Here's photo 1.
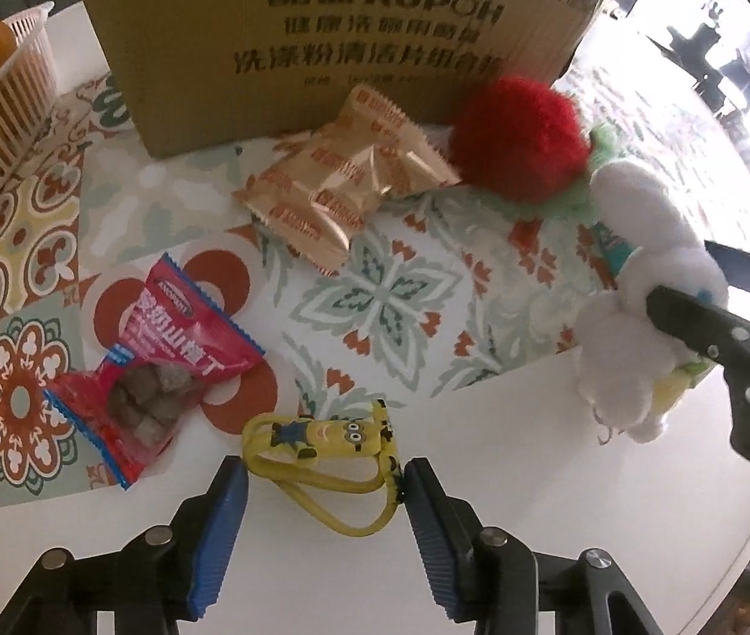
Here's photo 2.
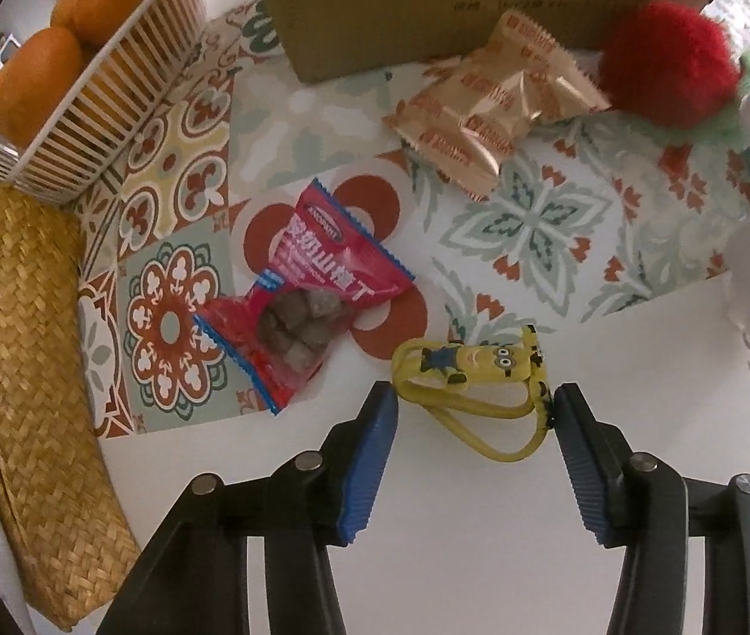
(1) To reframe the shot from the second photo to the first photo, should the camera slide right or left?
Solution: right
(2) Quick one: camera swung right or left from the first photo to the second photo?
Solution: left
